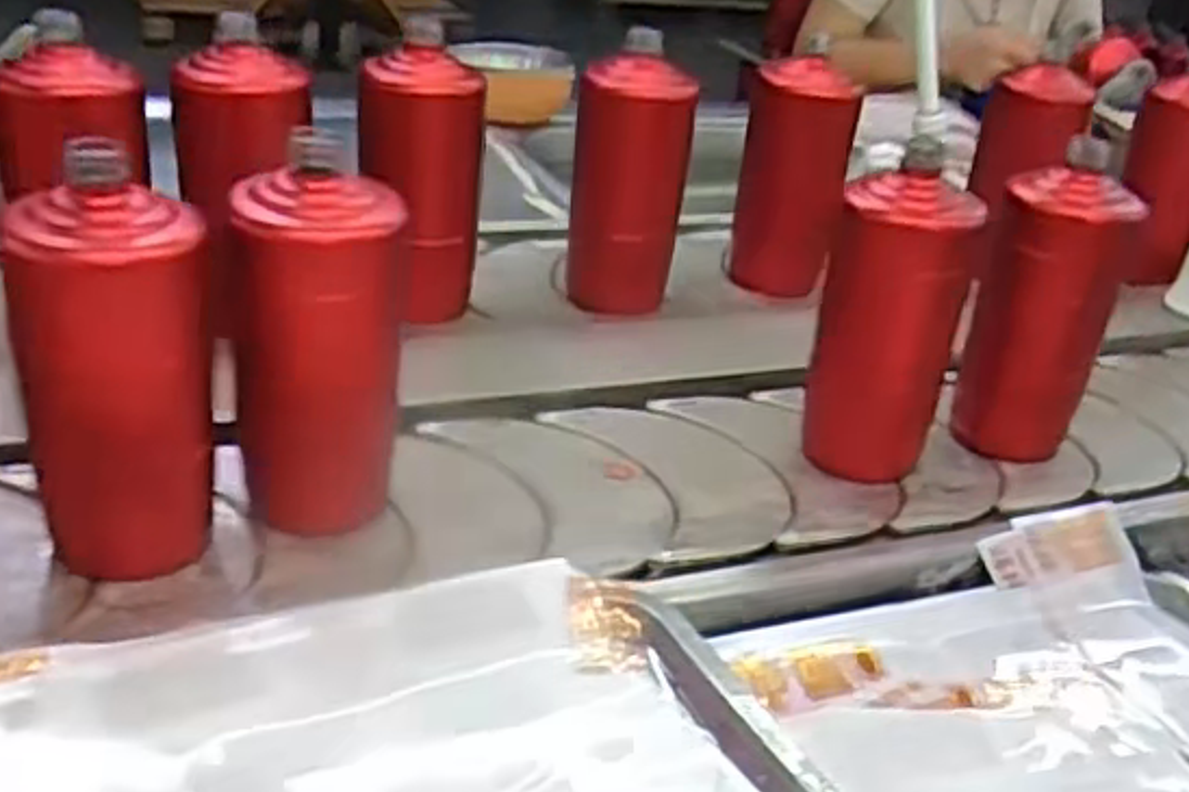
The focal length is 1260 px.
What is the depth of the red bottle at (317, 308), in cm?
62.1
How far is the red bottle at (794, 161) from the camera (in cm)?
96.6
